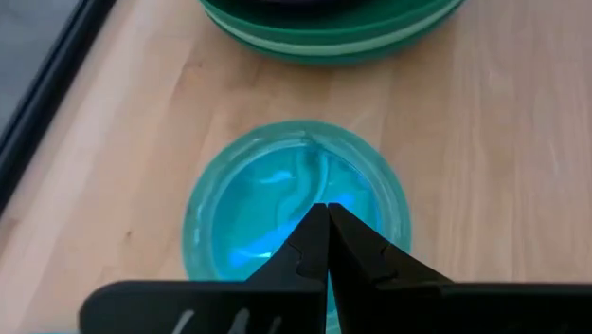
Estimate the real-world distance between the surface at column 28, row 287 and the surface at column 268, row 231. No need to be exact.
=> About 18 centimetres
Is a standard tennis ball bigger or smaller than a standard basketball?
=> A standard tennis ball is smaller than a standard basketball.
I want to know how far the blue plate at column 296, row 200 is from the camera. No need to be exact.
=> About 22 centimetres
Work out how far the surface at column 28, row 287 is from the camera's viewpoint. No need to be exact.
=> About 23 centimetres
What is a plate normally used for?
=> Serving or holding food
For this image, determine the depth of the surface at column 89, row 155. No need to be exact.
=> About 26 centimetres
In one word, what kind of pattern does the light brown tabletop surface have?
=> Woodgrain
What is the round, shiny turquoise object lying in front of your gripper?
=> It looks like a turquoise plate or shallow dish.
